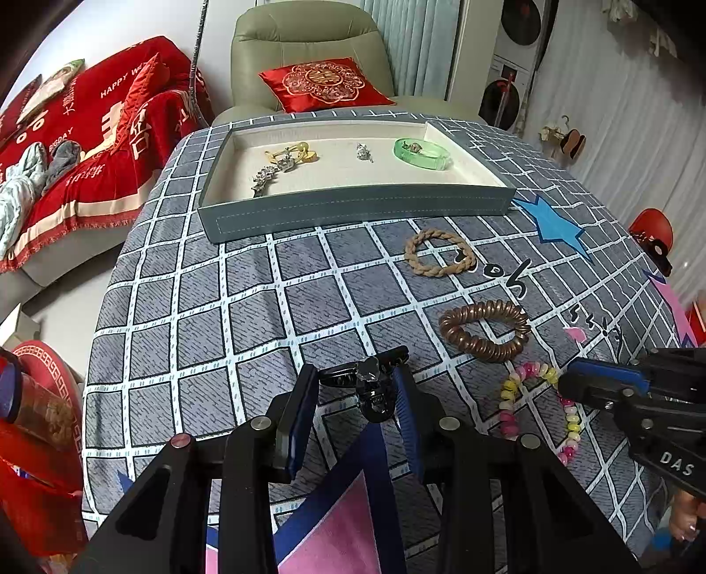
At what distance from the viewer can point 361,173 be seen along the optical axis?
263mm

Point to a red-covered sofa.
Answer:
(88, 146)

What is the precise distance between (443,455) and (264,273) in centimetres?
15.3

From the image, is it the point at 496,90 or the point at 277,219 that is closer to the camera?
the point at 277,219

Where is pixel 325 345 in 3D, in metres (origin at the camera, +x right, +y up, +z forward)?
(-0.017, -0.024, 0.149)

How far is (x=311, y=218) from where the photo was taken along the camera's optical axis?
20.1 centimetres

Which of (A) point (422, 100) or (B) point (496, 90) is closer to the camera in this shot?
(A) point (422, 100)

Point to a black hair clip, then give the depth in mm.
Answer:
[373,384], 113 mm

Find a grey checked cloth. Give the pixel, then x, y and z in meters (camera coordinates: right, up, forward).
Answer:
(220, 287), at (-0.093, 0.010, 0.169)

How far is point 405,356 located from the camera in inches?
5.03

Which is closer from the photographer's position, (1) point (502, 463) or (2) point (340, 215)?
(1) point (502, 463)

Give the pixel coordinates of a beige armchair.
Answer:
(308,39)

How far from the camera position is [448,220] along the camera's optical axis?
231 mm

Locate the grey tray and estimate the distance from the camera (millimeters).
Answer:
(353, 212), 206 millimeters

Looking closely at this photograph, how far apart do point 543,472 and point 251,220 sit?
0.22m

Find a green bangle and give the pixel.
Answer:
[421, 152]

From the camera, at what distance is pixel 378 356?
12.2cm

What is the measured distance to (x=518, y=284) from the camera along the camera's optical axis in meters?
0.19

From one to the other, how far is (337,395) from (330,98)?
38.02 inches

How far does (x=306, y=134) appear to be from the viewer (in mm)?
317

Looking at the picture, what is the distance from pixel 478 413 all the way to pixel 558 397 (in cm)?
6.5

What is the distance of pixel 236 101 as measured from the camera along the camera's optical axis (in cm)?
84.8

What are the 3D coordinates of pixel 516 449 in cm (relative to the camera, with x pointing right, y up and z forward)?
(4.9, -4.4, 6.3)
